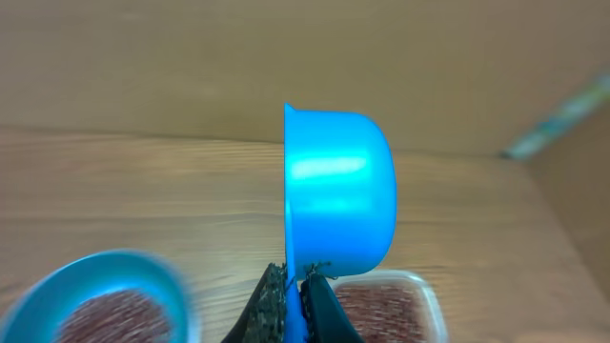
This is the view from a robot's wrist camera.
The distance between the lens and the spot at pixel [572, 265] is 58.4 cm.
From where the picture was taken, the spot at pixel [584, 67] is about 53.7 cm away.
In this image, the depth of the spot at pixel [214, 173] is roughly 53.3 cm.
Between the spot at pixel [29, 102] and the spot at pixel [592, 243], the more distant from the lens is the spot at pixel [592, 243].
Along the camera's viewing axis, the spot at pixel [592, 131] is 59.5 cm out.
